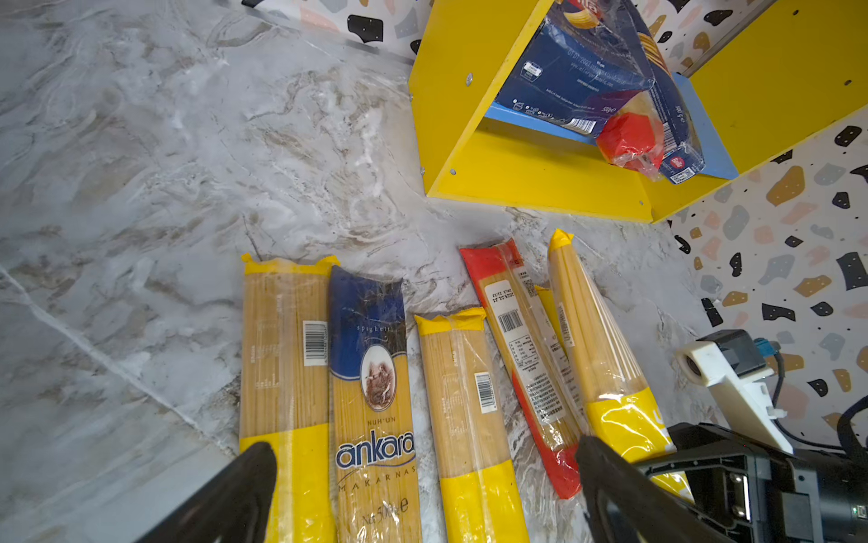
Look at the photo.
the blue ankara bag at (376,400) lateral offset from jaws - 4.5 cm left
remaining gripper advance to the red-orange bag at (522,348) - 23.5 cm
the blue ankara bag at (376,400) forward offset from the gripper tips along the gripper's axis - 14.4 cm
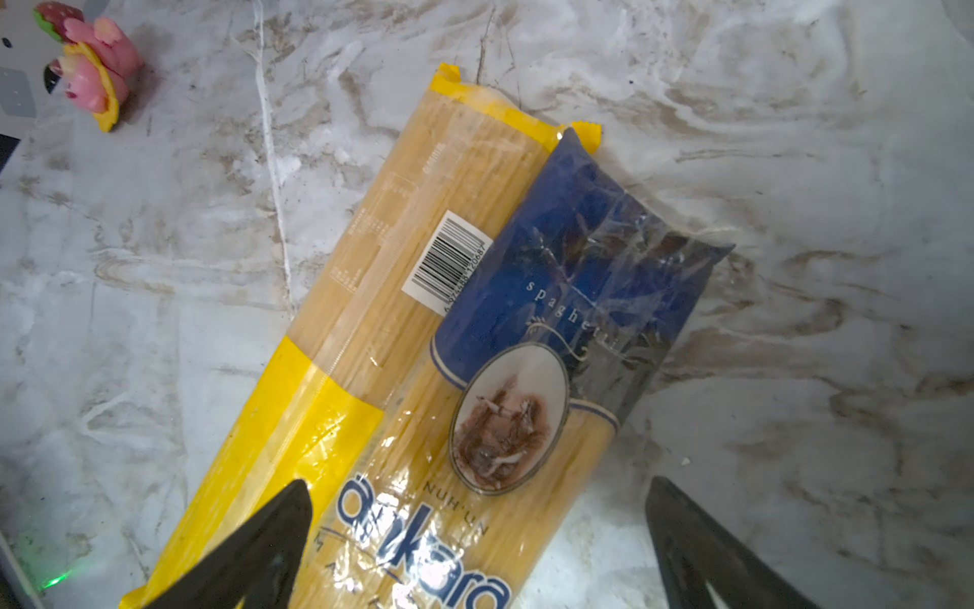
the yellow-ended bag at (368,295) lateral offset from jaws - 4.6 cm left
remaining gripper advance to the yellow-ended bag at (368,295) - 7.4 cm
